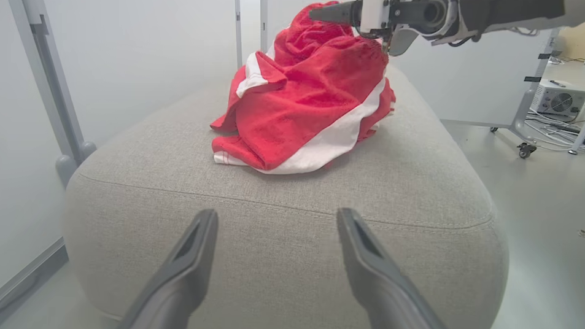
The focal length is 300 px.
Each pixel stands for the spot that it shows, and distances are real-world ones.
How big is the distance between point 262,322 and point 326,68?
1.013ft

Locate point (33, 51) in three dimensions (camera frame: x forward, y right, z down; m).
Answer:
(0.551, -0.486, -0.215)

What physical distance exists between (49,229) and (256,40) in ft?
4.00

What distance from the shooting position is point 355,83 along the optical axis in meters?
0.35

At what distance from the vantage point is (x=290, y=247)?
30.5 cm

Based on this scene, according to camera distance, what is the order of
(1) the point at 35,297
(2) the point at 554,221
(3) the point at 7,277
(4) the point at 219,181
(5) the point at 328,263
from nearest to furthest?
(5) the point at 328,263 < (4) the point at 219,181 < (3) the point at 7,277 < (1) the point at 35,297 < (2) the point at 554,221

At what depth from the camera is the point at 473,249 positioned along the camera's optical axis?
0.963 ft

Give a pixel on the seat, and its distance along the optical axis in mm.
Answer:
(430, 182), 334 mm

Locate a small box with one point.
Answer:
[558, 97]

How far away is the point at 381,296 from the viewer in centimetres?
7.0

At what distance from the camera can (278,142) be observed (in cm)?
32.6

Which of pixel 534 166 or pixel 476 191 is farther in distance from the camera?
pixel 534 166

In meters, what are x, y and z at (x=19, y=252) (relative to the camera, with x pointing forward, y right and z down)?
(0.534, -0.532, 0.169)

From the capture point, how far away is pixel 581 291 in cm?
64.9

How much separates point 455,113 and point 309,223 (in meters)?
1.42

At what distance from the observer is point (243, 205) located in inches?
12.51

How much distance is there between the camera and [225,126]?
40.3cm

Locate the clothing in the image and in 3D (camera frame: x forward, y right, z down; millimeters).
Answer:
(306,102), at (343, 16, -68)

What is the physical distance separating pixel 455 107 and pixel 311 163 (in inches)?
54.33

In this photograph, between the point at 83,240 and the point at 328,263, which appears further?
the point at 83,240
